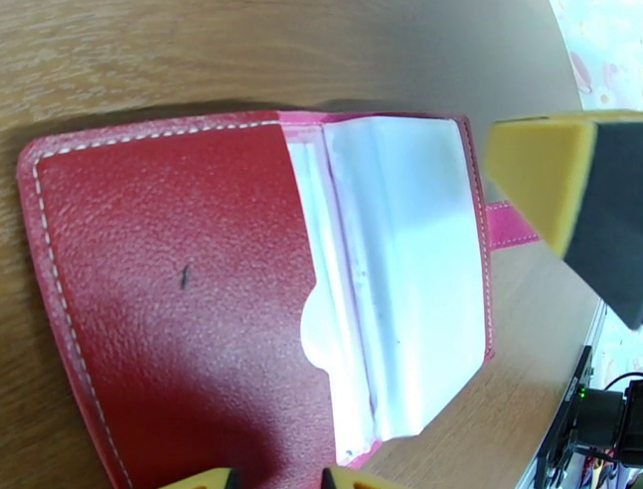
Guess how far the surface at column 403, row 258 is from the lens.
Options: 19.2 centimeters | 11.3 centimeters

11.3 centimeters

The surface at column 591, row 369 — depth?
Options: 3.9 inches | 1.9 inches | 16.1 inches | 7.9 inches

16.1 inches

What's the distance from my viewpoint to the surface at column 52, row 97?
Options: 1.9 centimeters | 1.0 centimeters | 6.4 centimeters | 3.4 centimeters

6.4 centimeters

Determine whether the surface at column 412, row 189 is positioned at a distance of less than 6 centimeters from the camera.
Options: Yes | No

No

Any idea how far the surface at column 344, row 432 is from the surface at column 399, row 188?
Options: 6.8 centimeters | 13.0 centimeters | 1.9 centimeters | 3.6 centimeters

6.8 centimeters

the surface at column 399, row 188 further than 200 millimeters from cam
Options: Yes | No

No

